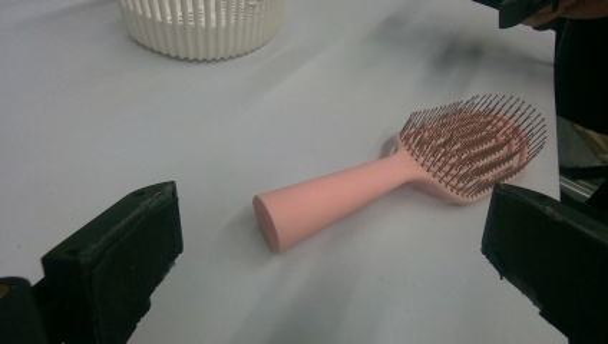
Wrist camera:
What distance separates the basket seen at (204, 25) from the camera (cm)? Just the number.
23.2
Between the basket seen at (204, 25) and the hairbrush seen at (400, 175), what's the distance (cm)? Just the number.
17.9
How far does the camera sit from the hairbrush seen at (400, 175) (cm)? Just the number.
19.1
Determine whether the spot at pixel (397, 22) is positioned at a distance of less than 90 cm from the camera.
yes
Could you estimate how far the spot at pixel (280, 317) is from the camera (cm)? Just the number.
14.6
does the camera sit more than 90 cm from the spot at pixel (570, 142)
yes
